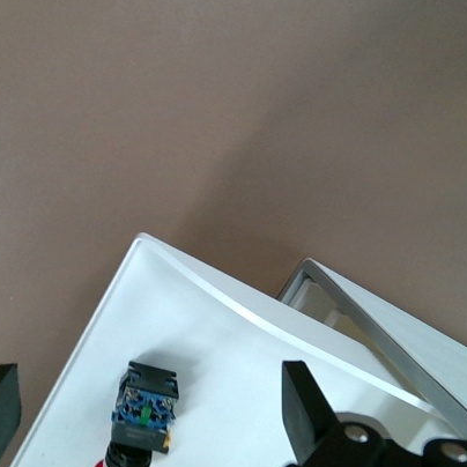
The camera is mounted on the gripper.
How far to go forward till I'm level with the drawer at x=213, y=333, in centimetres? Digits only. 12.1
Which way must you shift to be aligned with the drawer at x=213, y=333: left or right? right
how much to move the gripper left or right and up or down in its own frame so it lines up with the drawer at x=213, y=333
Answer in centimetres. 3.4 right, 3.6 down
